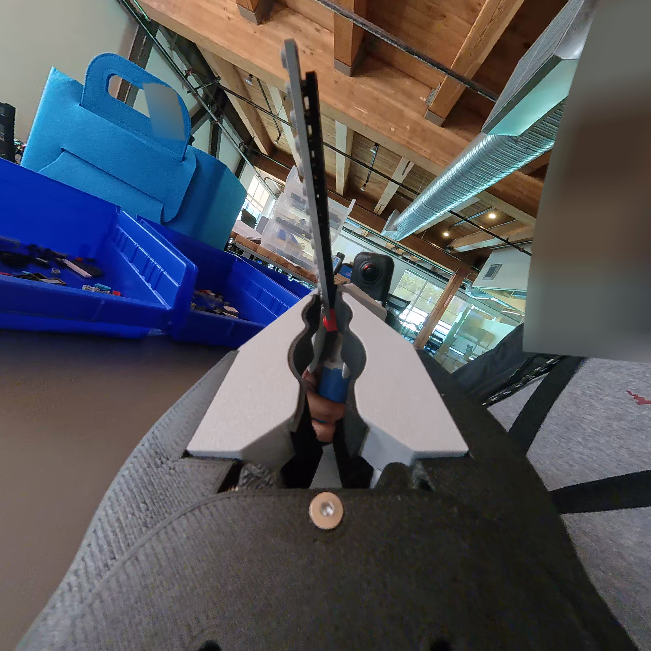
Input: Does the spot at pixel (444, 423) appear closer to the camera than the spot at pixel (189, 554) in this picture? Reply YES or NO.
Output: NO.
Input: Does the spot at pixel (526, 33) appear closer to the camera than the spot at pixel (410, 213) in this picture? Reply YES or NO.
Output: YES.
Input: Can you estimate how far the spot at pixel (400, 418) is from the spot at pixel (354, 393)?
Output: Approximately 14mm.
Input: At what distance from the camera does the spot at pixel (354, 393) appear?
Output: Approximately 78mm.
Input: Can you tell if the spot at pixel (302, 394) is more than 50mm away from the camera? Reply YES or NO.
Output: YES.
